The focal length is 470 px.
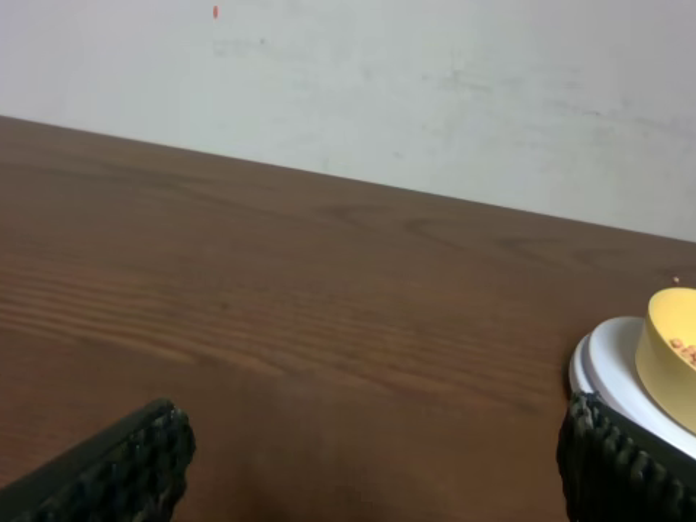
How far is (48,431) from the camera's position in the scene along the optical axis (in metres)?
0.26

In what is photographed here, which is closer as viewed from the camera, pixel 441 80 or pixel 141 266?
pixel 141 266

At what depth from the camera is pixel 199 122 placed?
59.0 centimetres

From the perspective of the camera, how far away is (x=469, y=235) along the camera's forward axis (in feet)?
1.72

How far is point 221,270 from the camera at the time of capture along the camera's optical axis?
0.40 metres

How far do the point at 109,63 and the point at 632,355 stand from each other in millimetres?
612

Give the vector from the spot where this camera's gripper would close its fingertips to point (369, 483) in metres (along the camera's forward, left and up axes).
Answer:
(0.163, -0.006, -0.089)

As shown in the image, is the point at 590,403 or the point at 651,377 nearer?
the point at 590,403

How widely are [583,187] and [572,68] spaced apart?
152 millimetres

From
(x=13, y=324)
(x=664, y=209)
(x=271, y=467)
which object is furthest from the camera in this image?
(x=664, y=209)

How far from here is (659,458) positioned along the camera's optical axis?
0.219 ft

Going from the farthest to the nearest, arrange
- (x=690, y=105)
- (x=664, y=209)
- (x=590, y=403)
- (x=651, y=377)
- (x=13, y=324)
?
(x=664, y=209) → (x=690, y=105) → (x=13, y=324) → (x=651, y=377) → (x=590, y=403)

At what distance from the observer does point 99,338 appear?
32.1 centimetres

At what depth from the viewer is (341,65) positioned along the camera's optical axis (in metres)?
0.54

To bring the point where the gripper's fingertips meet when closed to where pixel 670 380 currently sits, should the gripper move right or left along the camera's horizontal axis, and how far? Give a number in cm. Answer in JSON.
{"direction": "right", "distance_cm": 18.7}

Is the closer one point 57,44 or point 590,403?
point 590,403

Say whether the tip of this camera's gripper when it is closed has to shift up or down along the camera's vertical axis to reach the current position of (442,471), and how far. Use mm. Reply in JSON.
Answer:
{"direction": "down", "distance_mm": 89}

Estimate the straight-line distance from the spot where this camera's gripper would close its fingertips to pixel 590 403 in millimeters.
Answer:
43

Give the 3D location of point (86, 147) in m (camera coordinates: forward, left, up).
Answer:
(0.569, 0.305, 0.133)

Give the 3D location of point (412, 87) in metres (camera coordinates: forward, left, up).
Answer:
(0.545, -0.076, 0.202)

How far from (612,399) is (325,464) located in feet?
0.61

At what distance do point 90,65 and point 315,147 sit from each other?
0.27 metres

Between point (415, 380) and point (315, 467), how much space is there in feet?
0.32

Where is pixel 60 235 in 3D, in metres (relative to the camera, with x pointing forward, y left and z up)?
(0.413, 0.243, 0.021)

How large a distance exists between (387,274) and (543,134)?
29.0 centimetres

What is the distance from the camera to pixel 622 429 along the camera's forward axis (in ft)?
0.25

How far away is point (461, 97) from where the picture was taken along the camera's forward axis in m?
0.55
